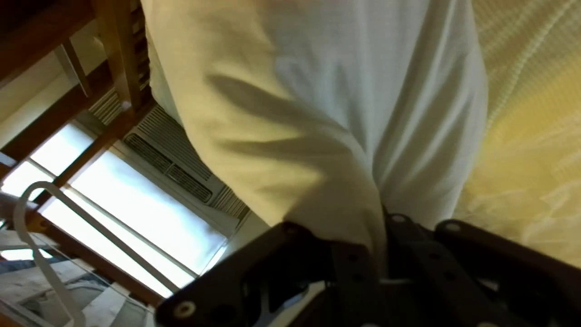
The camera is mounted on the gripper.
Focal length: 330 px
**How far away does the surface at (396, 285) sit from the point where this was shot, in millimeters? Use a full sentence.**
In camera coordinates, the surface at (396, 285) has a depth of 95 mm.

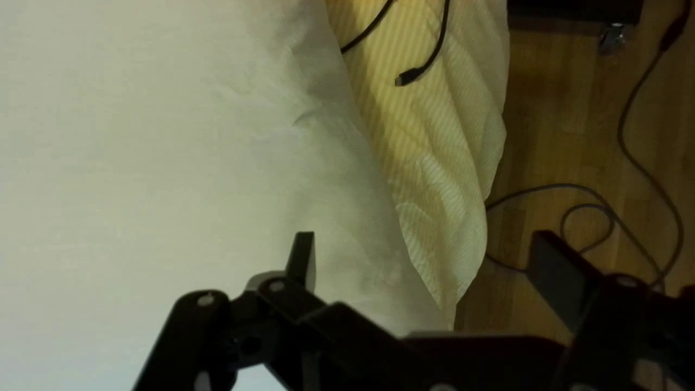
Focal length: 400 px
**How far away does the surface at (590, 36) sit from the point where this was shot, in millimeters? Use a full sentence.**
In camera coordinates, the surface at (590, 36) has a depth of 1107 mm.

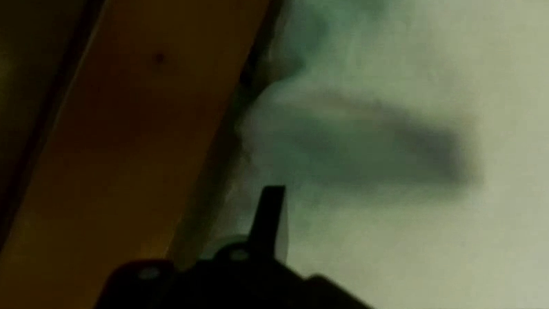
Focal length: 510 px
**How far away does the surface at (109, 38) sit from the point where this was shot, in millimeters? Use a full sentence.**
In camera coordinates, the surface at (109, 38) has a depth of 219 mm.

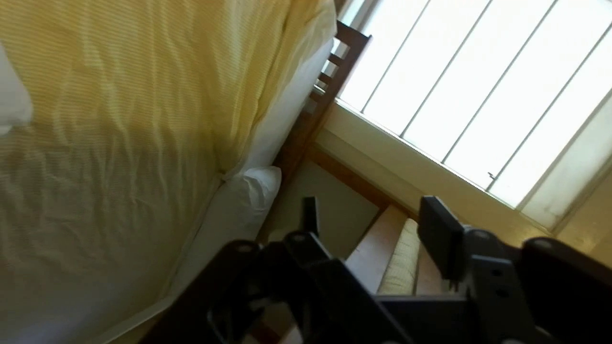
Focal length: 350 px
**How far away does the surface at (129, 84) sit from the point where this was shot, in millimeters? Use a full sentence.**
In camera coordinates, the surface at (129, 84) has a depth of 779 mm.

